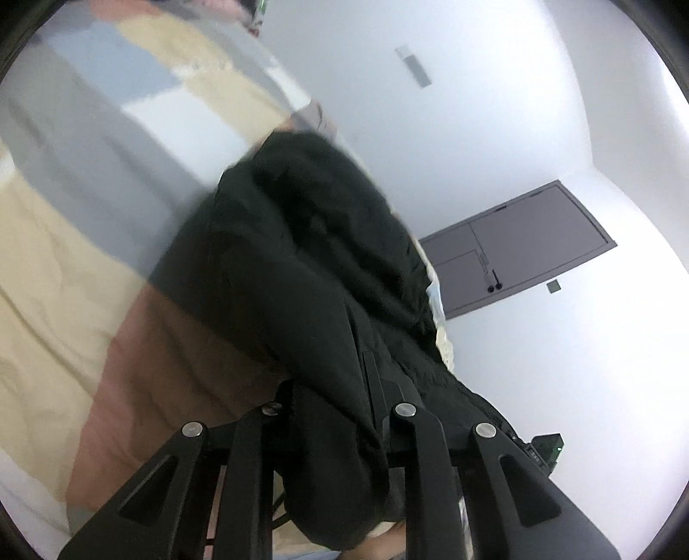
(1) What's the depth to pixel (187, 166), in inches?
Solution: ~10.4 in.
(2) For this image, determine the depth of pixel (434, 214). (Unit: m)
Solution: ~2.174 m.
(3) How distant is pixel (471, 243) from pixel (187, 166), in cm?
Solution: ~221.2 cm.
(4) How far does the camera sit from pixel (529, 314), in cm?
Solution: ~143.4 cm.
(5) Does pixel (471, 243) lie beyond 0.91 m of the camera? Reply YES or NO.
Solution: YES.
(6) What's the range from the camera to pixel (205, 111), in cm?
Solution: ~31.2 cm.
